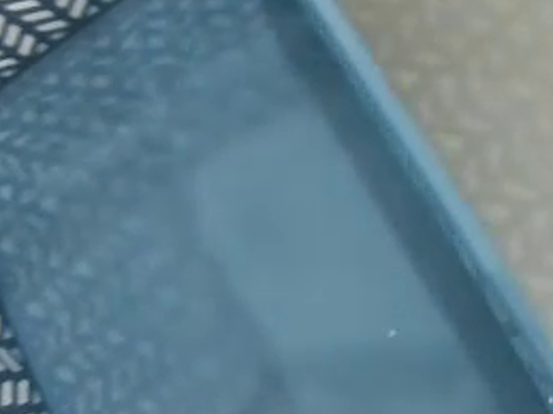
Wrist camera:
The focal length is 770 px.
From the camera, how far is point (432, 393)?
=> It's roughly 30.4 centimeters from the lens.
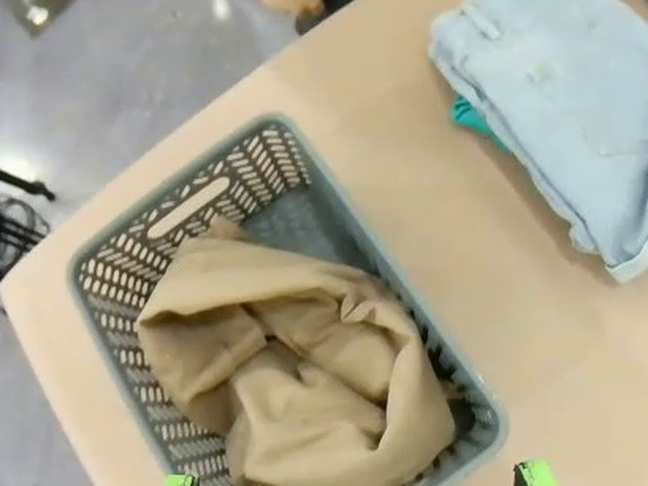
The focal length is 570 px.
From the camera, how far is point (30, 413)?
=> It's roughly 146.9 centimeters from the lens.
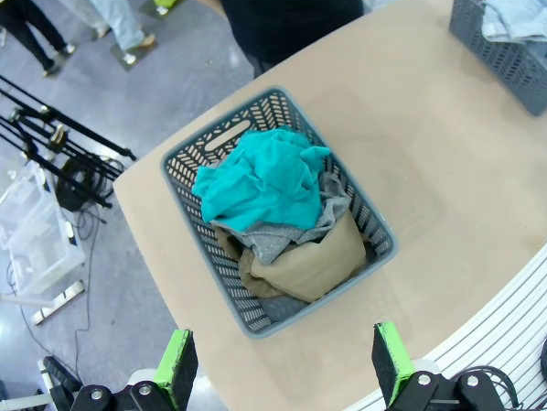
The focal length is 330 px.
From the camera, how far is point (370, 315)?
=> It's roughly 48.3 centimeters from the lens.
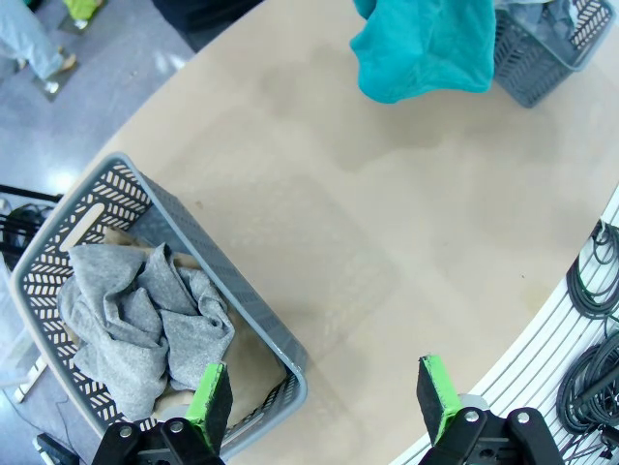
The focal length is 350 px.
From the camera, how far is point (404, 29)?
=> It's roughly 17.9 centimeters from the lens.
